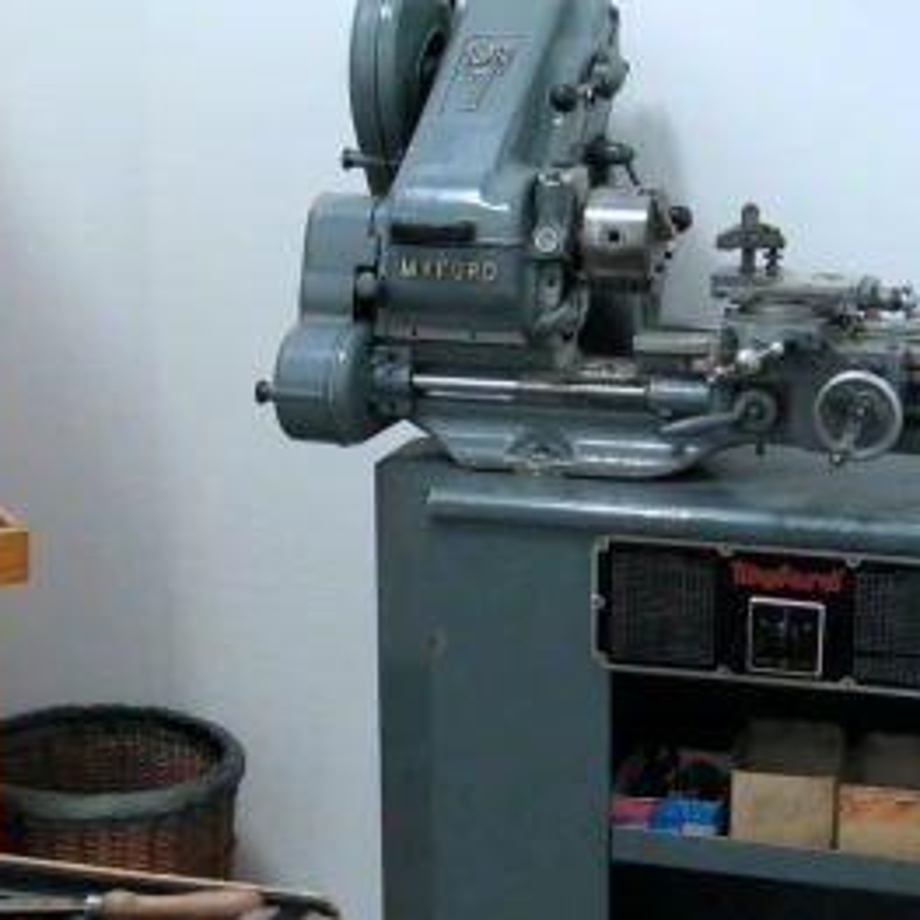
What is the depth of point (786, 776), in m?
2.932
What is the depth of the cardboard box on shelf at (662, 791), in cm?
299.4
